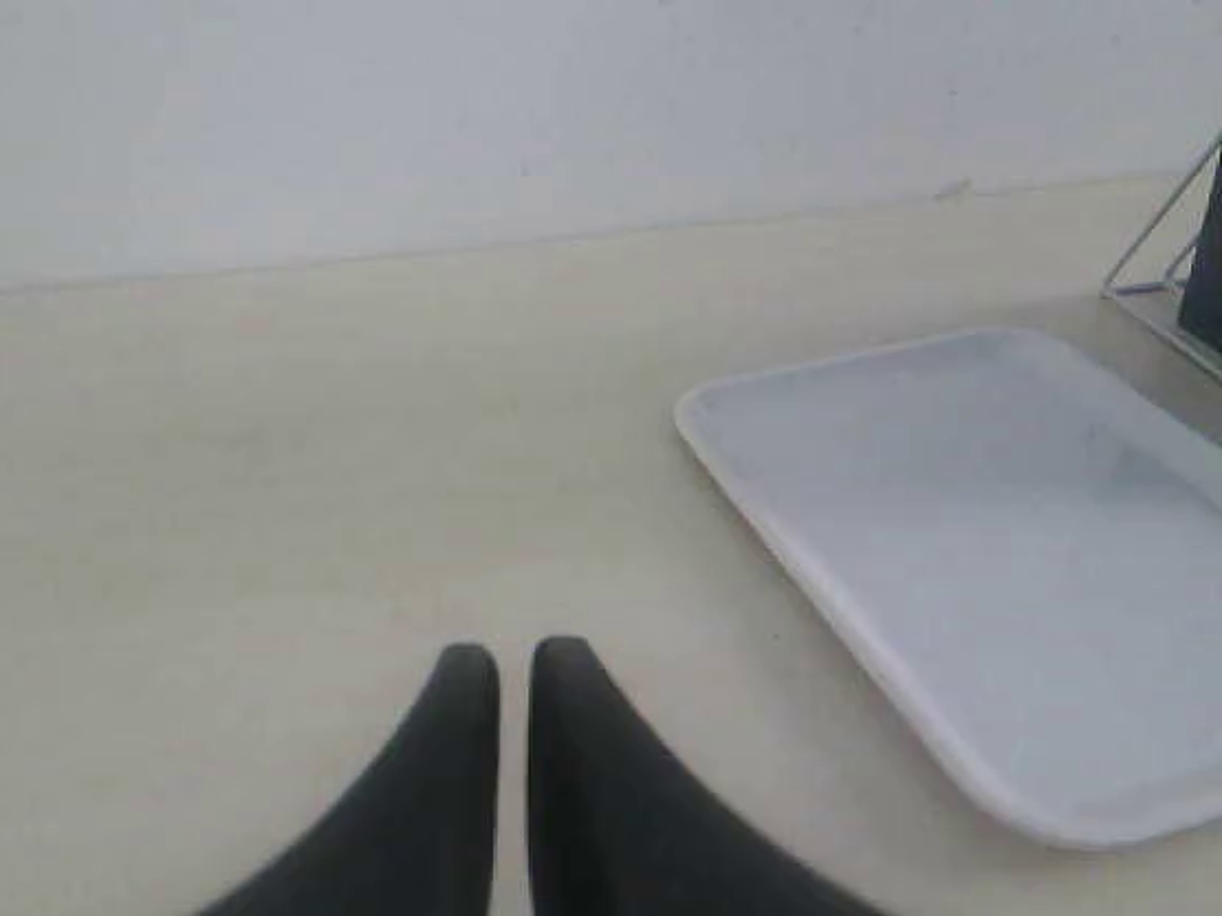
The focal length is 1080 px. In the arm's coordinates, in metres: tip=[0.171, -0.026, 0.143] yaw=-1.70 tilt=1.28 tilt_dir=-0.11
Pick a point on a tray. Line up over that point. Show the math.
Tray: pixel (1013, 562)
Spot straight below the gripper: below the image
Gap right in the image ≈ 0.175 m
Gap up in the image ≈ 0.226 m
Image right, in the arm's axes = (cos(yaw), sin(yaw)) = (cos(-1.70), sin(-1.70)) = (-0.129, -0.992)
Image up, in the arm's axes = (-sin(yaw), cos(yaw)) = (0.992, -0.129)
Move = gap right × image right + gap up × image up = 0.175 × (-0.129, -0.992) + 0.226 × (0.992, -0.129) = (0.202, -0.203) m
Target = tip + move = (0.171, -0.026) + (0.202, -0.203) = (0.373, -0.229) m
Length of the move = √(0.202² + (-0.203)²) = 0.286 m
Lined up before moving (within 0.02 m)? 0.286 ≥ 0.02, so no
